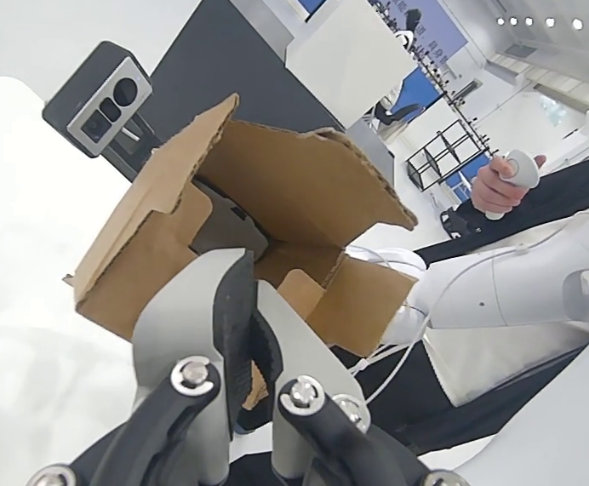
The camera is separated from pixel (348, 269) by 18.2 centimeters.
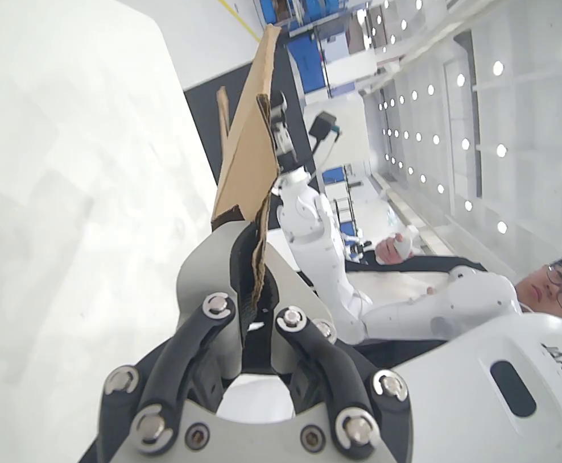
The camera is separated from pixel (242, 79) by 116.0 centimeters.
